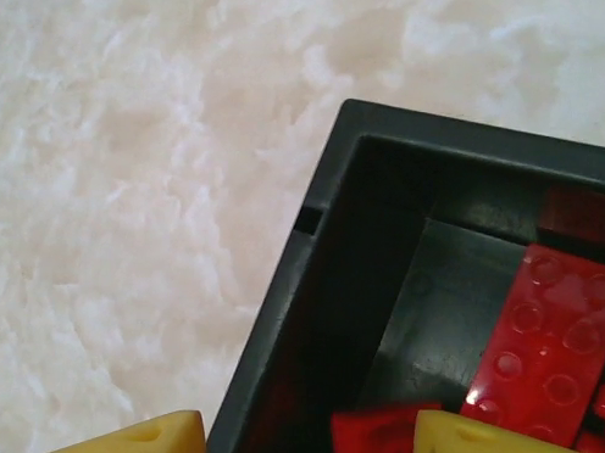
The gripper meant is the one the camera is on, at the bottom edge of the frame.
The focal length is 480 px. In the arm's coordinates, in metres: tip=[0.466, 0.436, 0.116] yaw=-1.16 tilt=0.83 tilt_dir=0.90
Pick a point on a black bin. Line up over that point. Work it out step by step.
Black bin: at (282, 346)
Where the gripper would land: (403, 414)
Error right in the picture: about -0.020 m
Error up in the picture: about 0.020 m
Picture right, in the arm's axes = (cos(yaw), sin(yaw)) = (cos(-1.16), sin(-1.16)) = (0.399, -0.917)
Picture up, in the arm's axes = (-sin(yaw), cos(yaw)) = (0.917, 0.399)
Move = error right * picture right + error up * picture up = -0.020 * (0.399, -0.917) + 0.020 * (0.917, 0.399) = (0.010, 0.026) m
Goal = tip + move = (0.466, 0.436) + (0.010, 0.026) = (0.476, 0.462) m
Length of the move = sqrt(0.010^2 + 0.026^2) = 0.028 m
Already lined up (within 0.02 m)? 0.028 >= 0.02, so no
